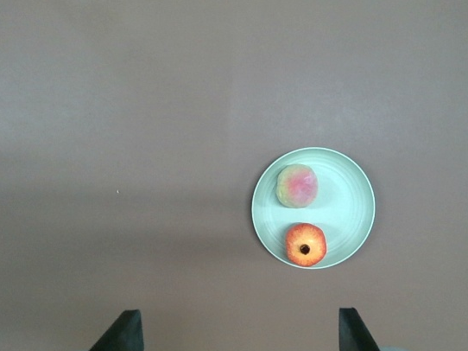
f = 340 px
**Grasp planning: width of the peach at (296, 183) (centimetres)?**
~6.8 cm

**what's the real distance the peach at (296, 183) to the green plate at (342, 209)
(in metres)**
~0.124 m

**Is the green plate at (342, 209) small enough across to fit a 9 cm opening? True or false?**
false

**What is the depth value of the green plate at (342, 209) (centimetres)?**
~62.4 cm

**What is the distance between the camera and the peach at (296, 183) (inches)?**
~21.8 in

